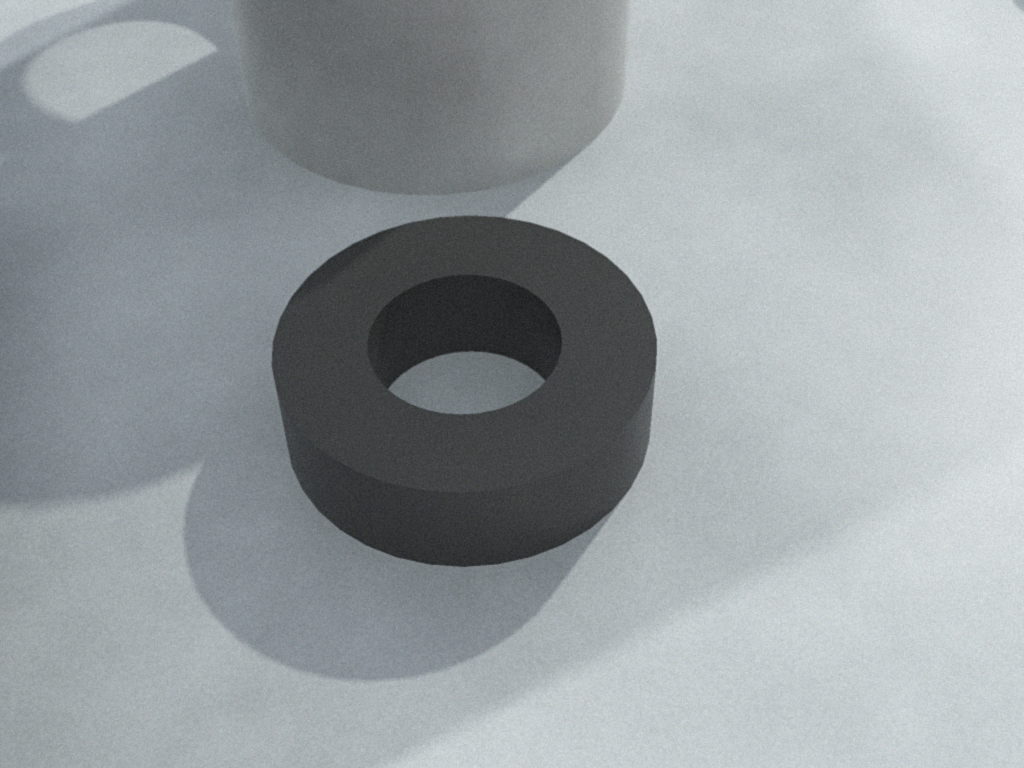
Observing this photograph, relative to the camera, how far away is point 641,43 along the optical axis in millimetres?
323

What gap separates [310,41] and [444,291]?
0.194 feet

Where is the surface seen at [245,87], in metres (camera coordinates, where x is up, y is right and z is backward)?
(0.063, -0.057, -0.302)

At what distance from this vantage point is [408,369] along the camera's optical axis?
0.836 feet

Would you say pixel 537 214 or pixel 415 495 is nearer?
pixel 415 495

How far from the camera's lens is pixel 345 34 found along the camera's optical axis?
263 millimetres

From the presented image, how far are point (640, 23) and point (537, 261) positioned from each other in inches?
4.20

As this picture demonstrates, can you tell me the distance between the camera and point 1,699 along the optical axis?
21.1 cm

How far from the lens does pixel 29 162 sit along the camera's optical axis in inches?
11.68

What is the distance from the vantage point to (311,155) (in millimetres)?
290

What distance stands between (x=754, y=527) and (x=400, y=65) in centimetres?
10.8

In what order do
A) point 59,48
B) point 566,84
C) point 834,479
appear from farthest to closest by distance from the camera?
1. point 59,48
2. point 566,84
3. point 834,479

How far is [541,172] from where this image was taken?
292mm

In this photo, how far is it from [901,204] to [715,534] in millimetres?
93

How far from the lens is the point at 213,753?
0.204m

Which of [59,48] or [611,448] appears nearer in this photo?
[611,448]

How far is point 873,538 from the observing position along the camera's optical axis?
0.750ft

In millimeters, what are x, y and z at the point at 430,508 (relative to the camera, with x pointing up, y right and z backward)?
(-19, -12, -215)

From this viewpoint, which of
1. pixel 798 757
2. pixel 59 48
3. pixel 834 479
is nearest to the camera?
pixel 798 757

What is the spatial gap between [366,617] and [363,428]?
2.9cm

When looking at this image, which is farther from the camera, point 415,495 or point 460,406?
point 460,406

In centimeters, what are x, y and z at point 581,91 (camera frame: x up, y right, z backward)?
(5.9, 1.4, -28.6)

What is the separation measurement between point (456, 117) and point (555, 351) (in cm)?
5.9
